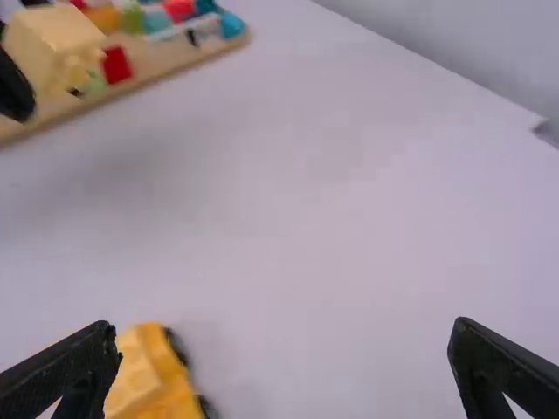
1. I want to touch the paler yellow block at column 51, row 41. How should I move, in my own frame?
left: 4.4 inches; up: 3.0 inches; forward: 4.4 inches
